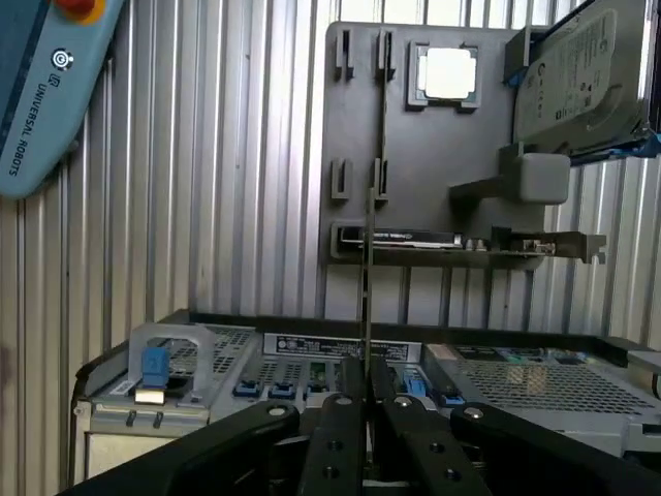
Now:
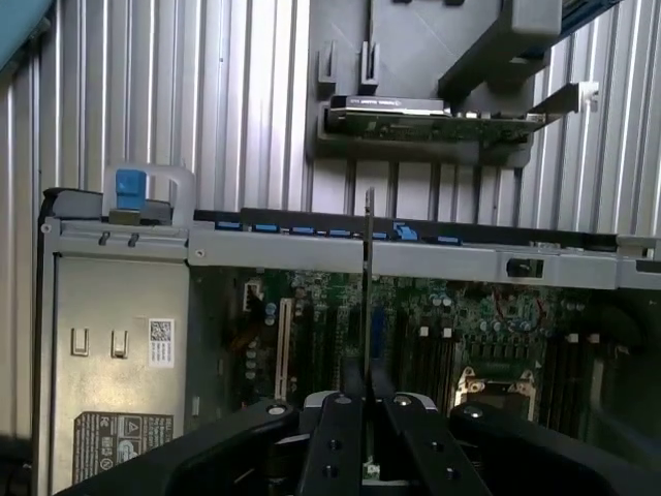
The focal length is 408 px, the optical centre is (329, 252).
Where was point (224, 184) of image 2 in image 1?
[241, 289]
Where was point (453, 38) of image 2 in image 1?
[465, 146]
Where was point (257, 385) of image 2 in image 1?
hidden
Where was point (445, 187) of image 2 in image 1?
[456, 288]
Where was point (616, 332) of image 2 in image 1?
hidden
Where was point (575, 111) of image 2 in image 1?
[583, 260]
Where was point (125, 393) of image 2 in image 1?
out of view
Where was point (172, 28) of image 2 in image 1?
[191, 140]
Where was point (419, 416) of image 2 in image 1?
on the gripper
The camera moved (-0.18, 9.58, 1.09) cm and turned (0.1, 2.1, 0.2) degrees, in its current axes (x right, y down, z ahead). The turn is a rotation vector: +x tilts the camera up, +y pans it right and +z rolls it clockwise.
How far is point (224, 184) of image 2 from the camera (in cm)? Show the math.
Match in image 1: (241, 289)
Lens distortion: small
Corrected for the turn = (241, 289) rotated by (-0.1, -2.1, -0.2) degrees = (225, 290)
Disparity in y = 290 - 184 = 106 px
Pixels from centre = 290 - 252 = 38 px
Depth = (focal length × move down - pixels from centre × move ahead) / disparity = (408 × 9.58 - 38 × 1.09) / 106 = (3908.64 - 41.42) / 106 = 3867.22 / 106 = 36.5 cm
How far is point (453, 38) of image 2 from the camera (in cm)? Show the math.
Match in image 1: (465, 146)
Lens distortion: small
Corrected for the turn = (465, 146) rotated by (-0.1, -2.1, -0.2) degrees = (448, 148)
Disparity in y = 148 - 38 = 110 px
Pixels from centre = 148 - 252 = -104 px
Depth = (focal length × move down - pixels from centre × move ahead) / disparity = (408 × 9.58 - (-104) × 1.09) / 110 = (3908.64 - (-113.36)) / 110 = 4022 / 110 = 36.6 cm
